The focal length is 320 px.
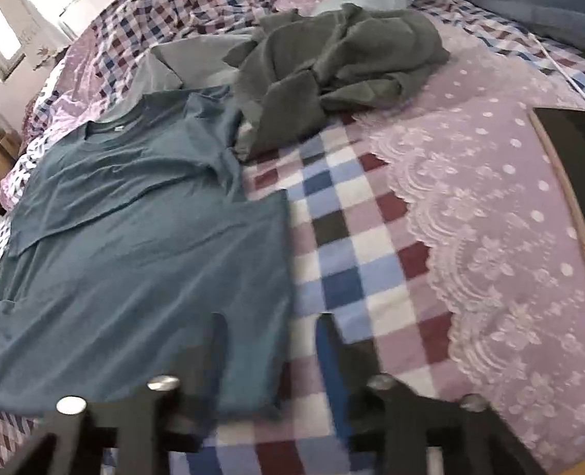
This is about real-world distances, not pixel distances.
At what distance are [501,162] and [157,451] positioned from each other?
0.814 feet

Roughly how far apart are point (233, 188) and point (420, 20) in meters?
0.32

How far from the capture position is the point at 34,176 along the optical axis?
1.521 ft

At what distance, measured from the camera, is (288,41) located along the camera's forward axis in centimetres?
36.3

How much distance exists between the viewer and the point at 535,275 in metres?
0.14

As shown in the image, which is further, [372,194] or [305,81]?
[305,81]

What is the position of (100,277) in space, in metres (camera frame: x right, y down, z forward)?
(-0.189, 0.040, 0.271)

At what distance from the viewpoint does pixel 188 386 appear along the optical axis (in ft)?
0.24

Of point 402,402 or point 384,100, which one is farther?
point 384,100

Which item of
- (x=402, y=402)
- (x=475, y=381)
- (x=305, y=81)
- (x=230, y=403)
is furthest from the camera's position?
(x=305, y=81)

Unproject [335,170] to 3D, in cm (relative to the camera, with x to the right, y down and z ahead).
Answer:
(3.5, -5.4, 25.3)

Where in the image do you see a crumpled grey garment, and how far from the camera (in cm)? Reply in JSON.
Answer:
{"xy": [339, 59], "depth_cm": 30.6}

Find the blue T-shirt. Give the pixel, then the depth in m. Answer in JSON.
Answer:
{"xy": [133, 244], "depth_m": 0.295}

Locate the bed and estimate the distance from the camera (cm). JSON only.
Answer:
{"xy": [360, 244], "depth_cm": 20.4}

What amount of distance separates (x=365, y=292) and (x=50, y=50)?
1.51 metres

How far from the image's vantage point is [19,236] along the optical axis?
41.3cm

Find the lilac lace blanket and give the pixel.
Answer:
(509, 296)

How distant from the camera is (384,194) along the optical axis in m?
0.22

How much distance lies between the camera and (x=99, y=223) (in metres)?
0.38

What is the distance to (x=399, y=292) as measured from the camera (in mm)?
172

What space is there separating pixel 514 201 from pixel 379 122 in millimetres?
158
